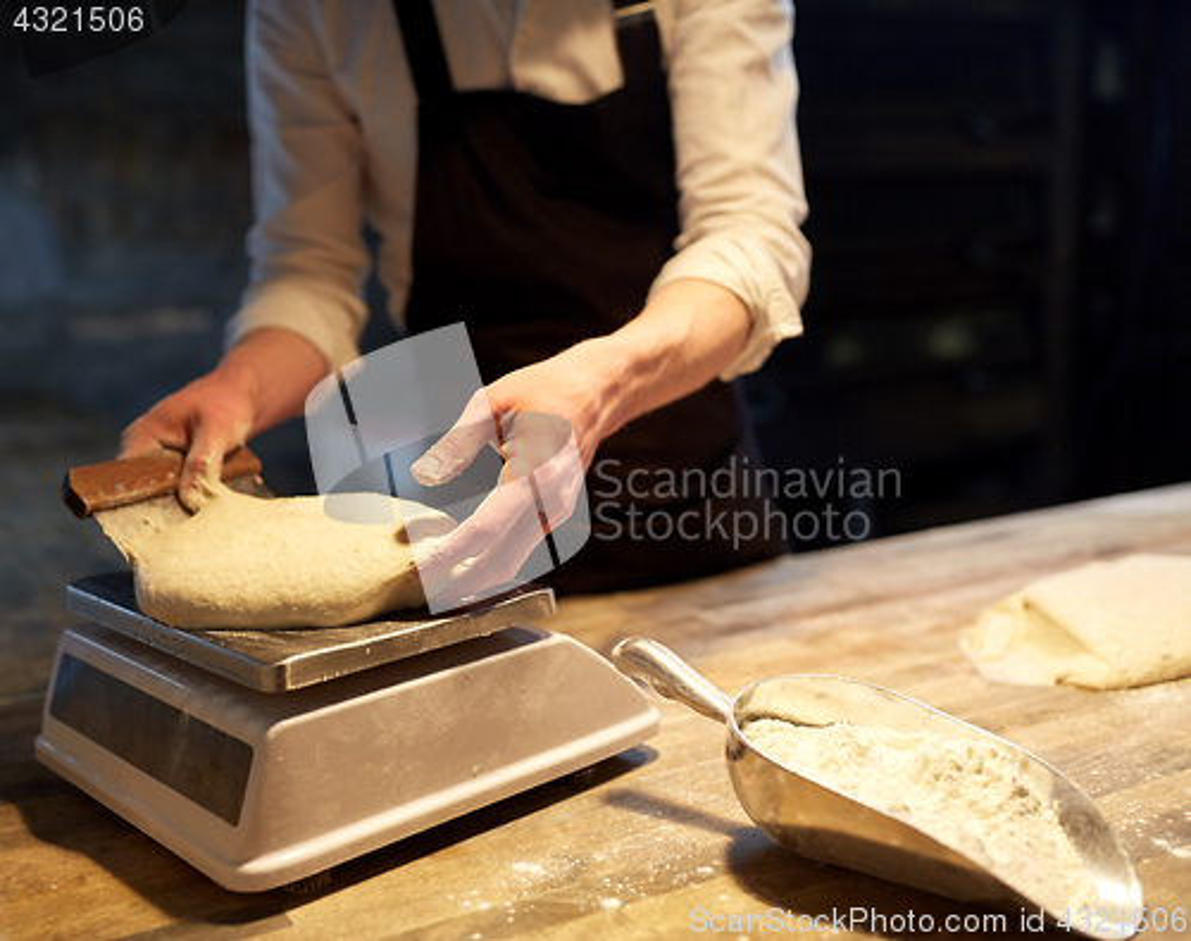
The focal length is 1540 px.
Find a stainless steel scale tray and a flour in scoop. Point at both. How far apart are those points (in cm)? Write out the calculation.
Stainless steel scale tray: at (301, 644), depth ~ 92.9 cm
Flour in scoop: at (944, 796), depth ~ 88.6 cm
Gap in the image plane ~ 38.7 cm
Depth gap = 92.9 - 88.6 = 4.3 cm
Total distance = sqrt(gap in the image plane**2 + depth gap**2) = sqrt(38.7**2 + 4.3**2) = 38.9 cm
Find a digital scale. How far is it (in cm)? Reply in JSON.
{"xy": [322, 725], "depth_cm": 91.5}
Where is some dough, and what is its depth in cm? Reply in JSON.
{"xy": [282, 561], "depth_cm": 98.6}
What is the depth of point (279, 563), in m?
0.984
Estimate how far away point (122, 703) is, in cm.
102.0
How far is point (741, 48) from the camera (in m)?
1.290
